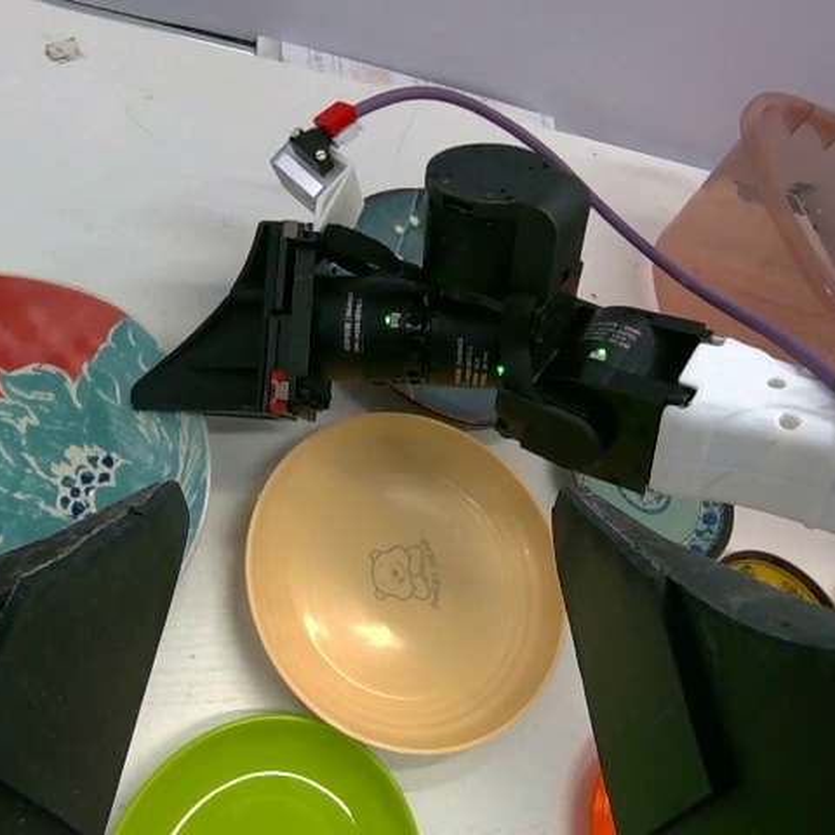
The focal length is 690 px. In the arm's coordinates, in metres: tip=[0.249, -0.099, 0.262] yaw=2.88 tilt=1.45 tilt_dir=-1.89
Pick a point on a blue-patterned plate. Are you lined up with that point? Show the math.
Blue-patterned plate: pixel (694, 522)
Spot straight below the gripper: (194, 694)
Gap right in the image: about 0.349 m
Gap up in the image: about 0.145 m
Image right, in the arm's axes = (cos(yaw), sin(yaw)) = (cos(2.88), sin(2.88)) = (-0.966, 0.259)
Image up, in the arm's axes = (-sin(yaw), cos(yaw)) = (-0.259, -0.966)
Move = gap right * image right + gap up * image up = 0.349 * (-0.966, 0.259) + 0.145 * (-0.259, -0.966) = (-0.375, -0.050) m
Target = tip + move = (0.249, -0.099) + (-0.375, -0.050) = (-0.126, -0.149) m
Distance to move = sqrt((-0.375)^2 + (-0.050)^2) = 0.378 m
Lined up (within 0.02 m)? 0.378 >= 0.02, so no
